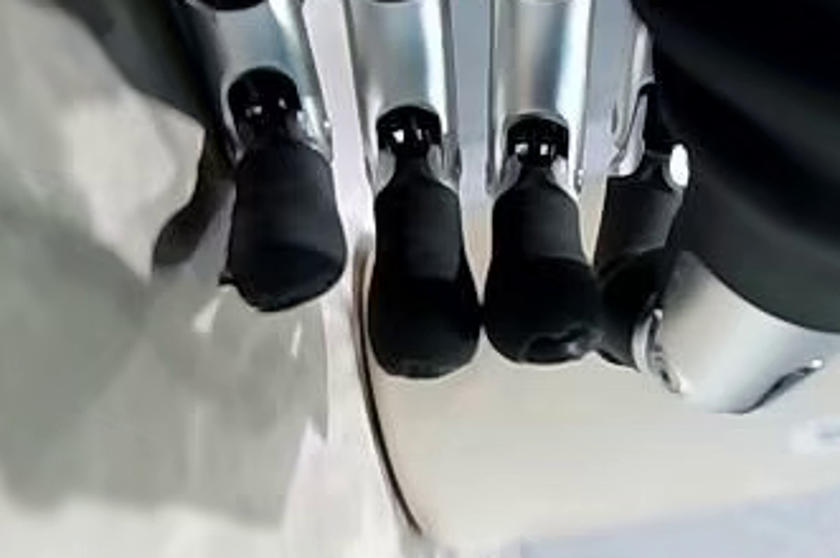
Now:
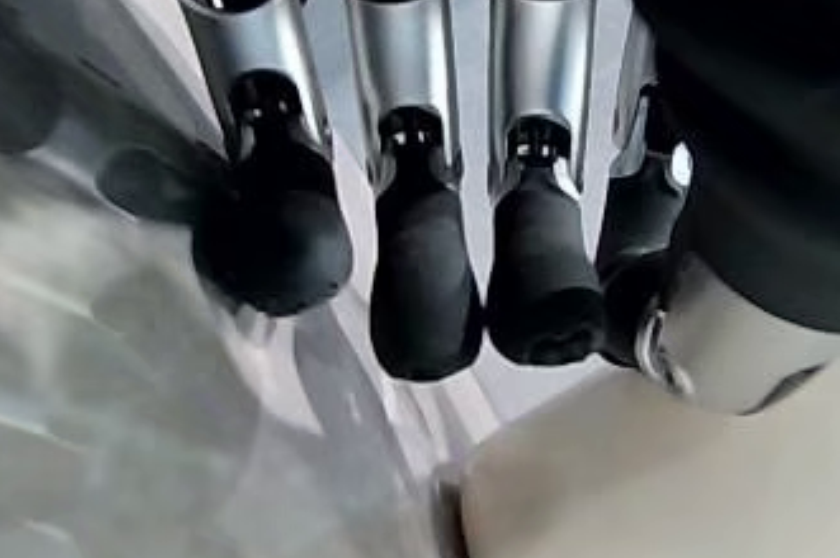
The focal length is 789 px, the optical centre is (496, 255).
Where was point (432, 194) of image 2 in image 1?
on the gripper
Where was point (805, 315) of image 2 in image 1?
on the gripper
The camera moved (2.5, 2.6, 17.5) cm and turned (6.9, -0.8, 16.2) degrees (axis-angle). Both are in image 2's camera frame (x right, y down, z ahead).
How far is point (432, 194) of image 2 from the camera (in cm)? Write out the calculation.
Same point in image 1: it moves with the camera, so can't triangulate
Depth by eye: about 14.0 cm
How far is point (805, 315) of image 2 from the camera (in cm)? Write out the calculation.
Same point in image 1: it moves with the camera, so can't triangulate
Depth by eye: about 8.5 cm
